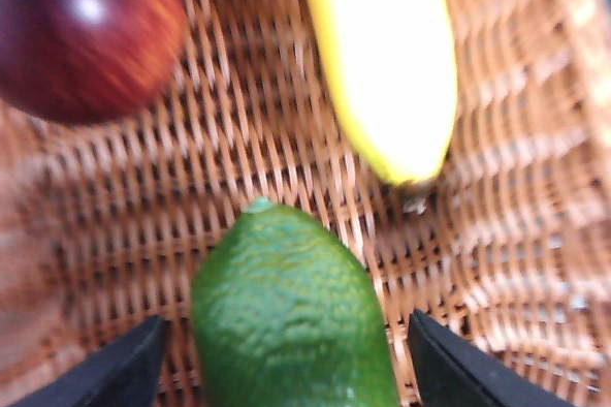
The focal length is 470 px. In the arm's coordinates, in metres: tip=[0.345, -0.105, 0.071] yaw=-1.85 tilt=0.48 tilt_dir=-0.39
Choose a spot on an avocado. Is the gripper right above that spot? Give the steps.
Avocado: at (291, 348)
Spot straight below the gripper: (292, 326)
Gap right in the picture ≈ -0.001 m
Gap up in the picture ≈ -0.002 m
Picture right, in the arm's axes = (cos(yaw), sin(yaw)) = (cos(-1.85), sin(-1.85)) = (-0.276, -0.961)
Picture up, in the arm's axes = (-sin(yaw), cos(yaw)) = (0.961, -0.276)
Move = gap right × picture right + gap up × picture up = -0.001 × (-0.276, -0.961) + (-0.002) × (0.961, -0.276) = (-0.002, 0.002) m
Target = tip + move = (0.345, -0.105) + (-0.002, 0.002) = (0.343, -0.103) m
Distance to move = √((-0.002)² + 0.002²) = 0.003 m
Lined up (within 0.02 m)? 0.003 < 0.02, so yes
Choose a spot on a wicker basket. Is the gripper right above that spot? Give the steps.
Wicker basket: at (528, 224)
Spot straight below the gripper: (292, 326)
Gap right in the picture ≈ 0.069 m
Gap up in the picture ≈ 0.027 m
Picture right, in the arm's axes = (cos(yaw), sin(yaw)) = (cos(-1.85), sin(-1.85)) = (-0.276, -0.961)
Picture up, in the arm's axes = (-sin(yaw), cos(yaw)) = (0.961, -0.276)
Move = gap right × picture right + gap up × picture up = 0.069 × (-0.276, -0.961) + 0.027 × (0.961, -0.276) = (0.007, -0.074) m
Target = tip + move = (0.345, -0.105) + (0.007, -0.074) = (0.352, -0.179) m
Distance to move = √(0.007² + (-0.074)²) = 0.074 m
Lined up (within 0.02 m)? 0.074 ≥ 0.02, so no
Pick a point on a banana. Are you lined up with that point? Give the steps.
Banana: at (384, 58)
Spot straight below the gripper: (292, 326)
Gap right in the picture ≈ 0.027 m
Gap up in the picture ≈ 0.073 m
Picture right, in the arm's axes = (cos(yaw), sin(yaw)) = (cos(-1.85), sin(-1.85)) = (-0.276, -0.961)
Picture up, in the arm's axes = (-sin(yaw), cos(yaw)) = (0.961, -0.276)
Move = gap right × picture right + gap up × picture up = 0.027 × (-0.276, -0.961) + 0.073 × (0.961, -0.276) = (0.063, -0.046) m
Target = tip + move = (0.345, -0.105) + (0.063, -0.046) = (0.408, -0.151) m
Distance to move = √(0.063² + (-0.046)²) = 0.078 m
Lined up (within 0.02 m)? 0.078 ≥ 0.02, so no
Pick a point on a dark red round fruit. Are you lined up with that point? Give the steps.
Dark red round fruit: at (65, 37)
Spot straight below the gripper: (292, 326)
Gap right in the picture ≈ -0.053 m
Gap up in the picture ≈ 0.068 m
Picture right, in the arm's axes = (cos(yaw), sin(yaw)) = (cos(-1.85), sin(-1.85)) = (-0.276, -0.961)
Picture up, in the arm's axes = (-sin(yaw), cos(yaw)) = (0.961, -0.276)
Move = gap right × picture right + gap up × picture up = -0.053 × (-0.276, -0.961) + 0.068 × (0.961, -0.276) = (0.080, 0.032) m
Target = tip + move = (0.345, -0.105) + (0.080, 0.032) = (0.425, -0.073) m
Distance to move = √(0.080² + 0.032²) = 0.086 m
Lined up (within 0.02 m)? 0.086 ≥ 0.02, so no
